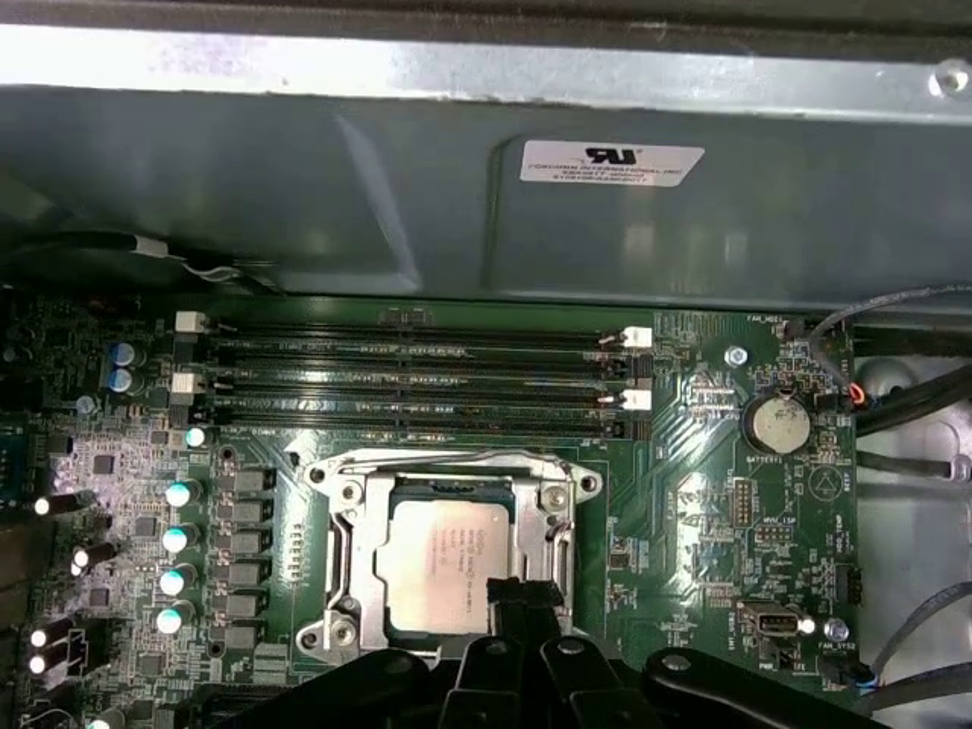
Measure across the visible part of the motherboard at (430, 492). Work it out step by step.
True size ≈ 12.1 cm
Edge pixels: (430, 302), (430, 656)
Apparent size = 656 − 302 = 354 px
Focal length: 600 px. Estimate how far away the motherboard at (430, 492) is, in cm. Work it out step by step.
Depth = focal length × true size / apparent size = 600 × 12.1 / 354 = 20.5 cm
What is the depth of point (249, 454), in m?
0.208
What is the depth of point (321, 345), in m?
0.211
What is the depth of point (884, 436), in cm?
22.9
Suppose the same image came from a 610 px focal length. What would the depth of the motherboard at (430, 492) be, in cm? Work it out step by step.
Depth = focal length × true size / apparent size = 610 × 12.1 / 354 = 20.9 cm
